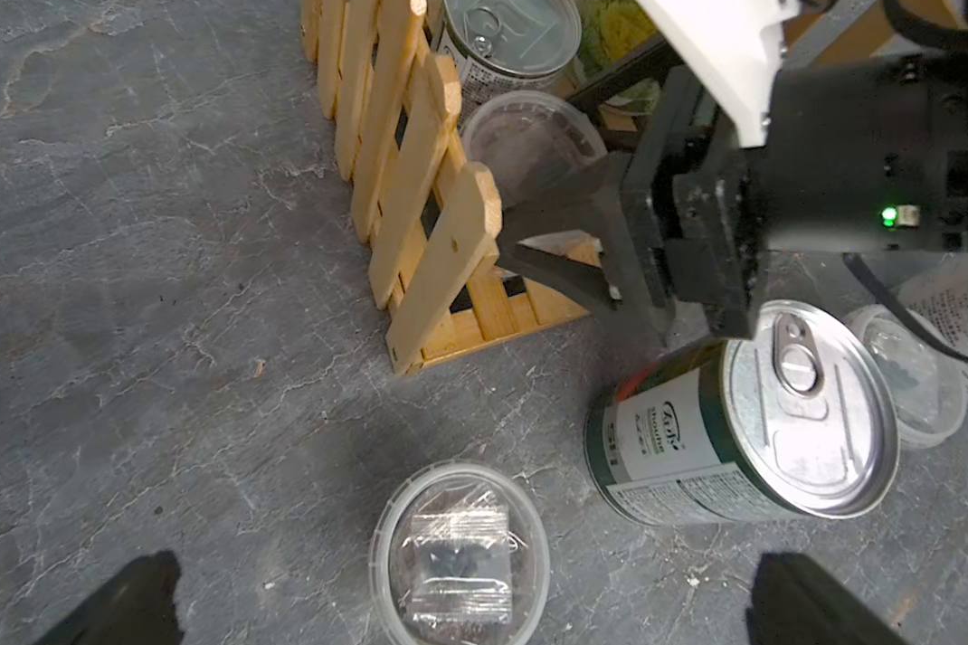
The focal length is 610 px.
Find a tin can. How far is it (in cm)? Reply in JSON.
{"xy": [748, 431], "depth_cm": 21.5}
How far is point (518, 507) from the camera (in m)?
0.237
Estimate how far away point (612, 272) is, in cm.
20.6
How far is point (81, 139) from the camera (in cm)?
31.6
